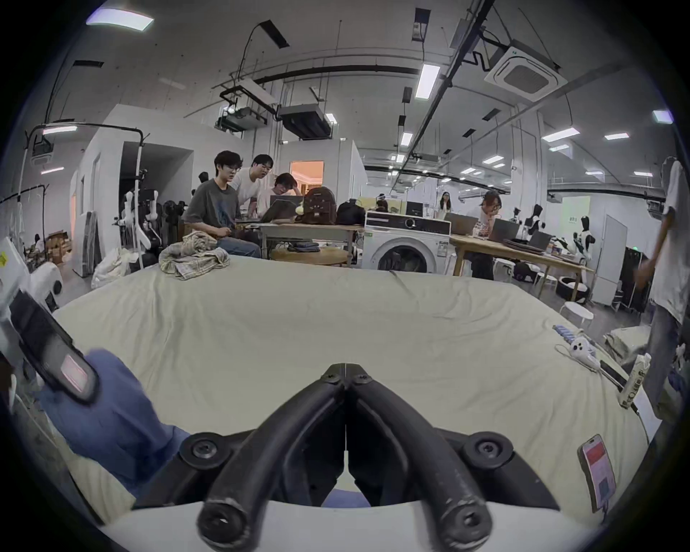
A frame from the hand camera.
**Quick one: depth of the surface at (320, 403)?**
7.4 centimeters

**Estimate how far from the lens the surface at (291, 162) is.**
556.2 centimeters

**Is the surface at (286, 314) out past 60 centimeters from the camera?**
No

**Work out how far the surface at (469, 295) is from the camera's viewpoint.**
68.3 centimeters

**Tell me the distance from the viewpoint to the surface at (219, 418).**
20.1 centimeters

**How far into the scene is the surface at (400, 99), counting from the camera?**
505.8 centimeters

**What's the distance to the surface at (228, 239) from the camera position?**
139.2 centimeters

